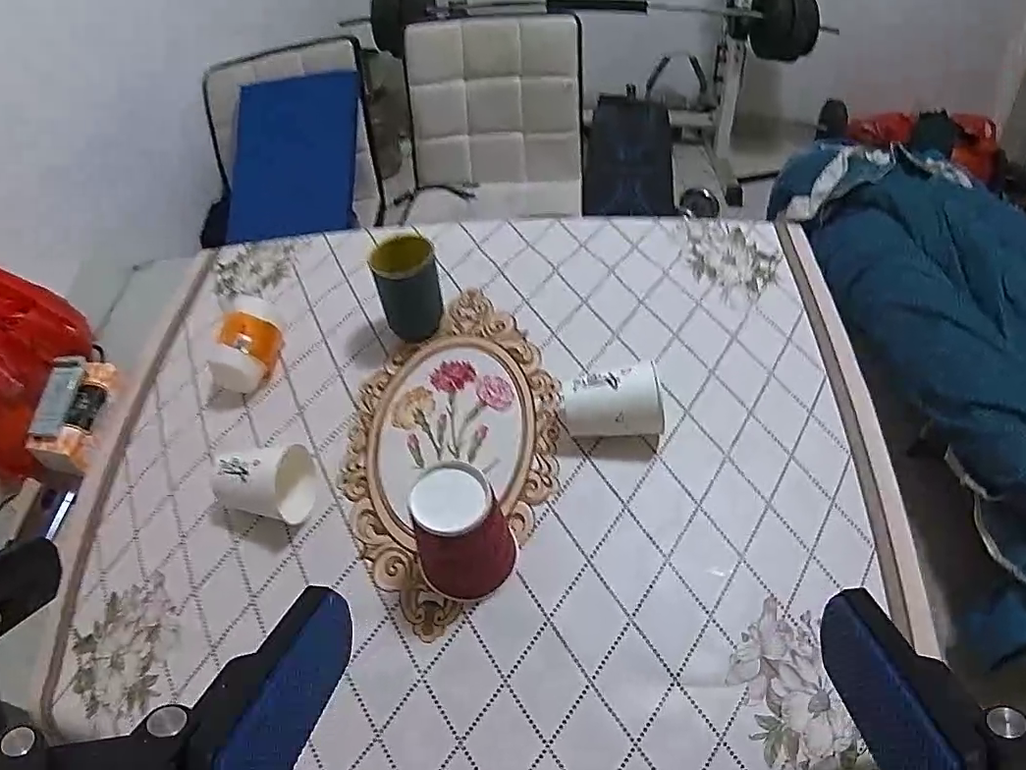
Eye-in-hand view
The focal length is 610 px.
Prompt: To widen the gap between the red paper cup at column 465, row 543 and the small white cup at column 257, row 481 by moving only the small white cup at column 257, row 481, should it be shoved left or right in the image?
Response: left

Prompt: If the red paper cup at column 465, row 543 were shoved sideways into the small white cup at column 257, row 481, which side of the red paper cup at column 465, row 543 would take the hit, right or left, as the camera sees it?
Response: left

